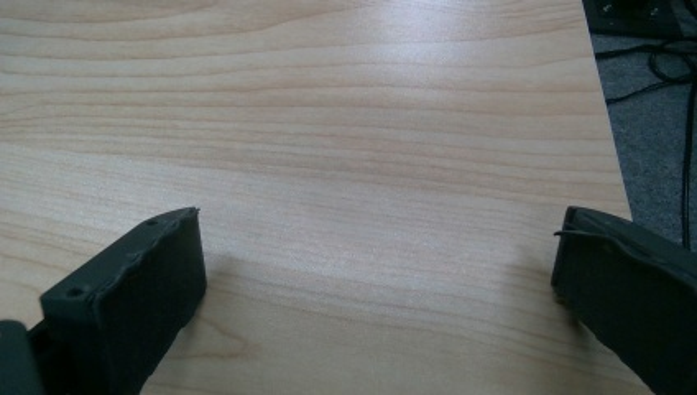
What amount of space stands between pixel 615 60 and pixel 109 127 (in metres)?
1.473

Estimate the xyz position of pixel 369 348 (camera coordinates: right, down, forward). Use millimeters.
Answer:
(5, 39, 91)

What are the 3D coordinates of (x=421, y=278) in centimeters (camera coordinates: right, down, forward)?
(2.1, 2.3, 9.9)

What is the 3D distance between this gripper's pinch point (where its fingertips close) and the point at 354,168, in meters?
0.017

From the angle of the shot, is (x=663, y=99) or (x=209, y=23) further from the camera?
(x=663, y=99)

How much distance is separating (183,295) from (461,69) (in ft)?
0.391

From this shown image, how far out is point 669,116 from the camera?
1.054 m

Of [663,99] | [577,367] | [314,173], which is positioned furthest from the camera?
[663,99]

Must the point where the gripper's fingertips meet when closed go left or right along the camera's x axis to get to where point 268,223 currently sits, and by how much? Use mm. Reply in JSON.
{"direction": "left", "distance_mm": 32}

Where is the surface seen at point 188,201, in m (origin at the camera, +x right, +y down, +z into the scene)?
(-0.049, 0.001, 0.110)

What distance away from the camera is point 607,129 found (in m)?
0.122

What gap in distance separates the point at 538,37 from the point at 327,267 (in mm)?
124

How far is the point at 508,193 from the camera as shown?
11.1 centimetres

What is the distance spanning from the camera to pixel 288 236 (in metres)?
0.105

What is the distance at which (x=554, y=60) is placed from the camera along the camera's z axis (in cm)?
13.7

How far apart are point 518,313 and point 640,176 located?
114.6 cm

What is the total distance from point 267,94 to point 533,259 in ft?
0.336

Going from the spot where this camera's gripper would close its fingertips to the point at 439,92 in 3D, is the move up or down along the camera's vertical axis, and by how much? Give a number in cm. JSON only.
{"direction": "up", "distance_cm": 4.4}

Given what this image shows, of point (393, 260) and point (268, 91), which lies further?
point (268, 91)

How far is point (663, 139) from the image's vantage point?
1.015 meters

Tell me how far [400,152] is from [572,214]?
0.178ft

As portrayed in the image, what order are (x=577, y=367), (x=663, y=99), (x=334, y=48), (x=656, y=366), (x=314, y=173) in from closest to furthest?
(x=656, y=366)
(x=577, y=367)
(x=314, y=173)
(x=334, y=48)
(x=663, y=99)

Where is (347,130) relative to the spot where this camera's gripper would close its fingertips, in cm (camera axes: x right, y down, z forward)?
(-0.9, -2.9, 0.9)

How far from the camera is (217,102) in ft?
0.418

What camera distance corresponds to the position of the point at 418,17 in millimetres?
147

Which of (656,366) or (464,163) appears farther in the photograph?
(464,163)

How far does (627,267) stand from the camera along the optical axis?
65 mm
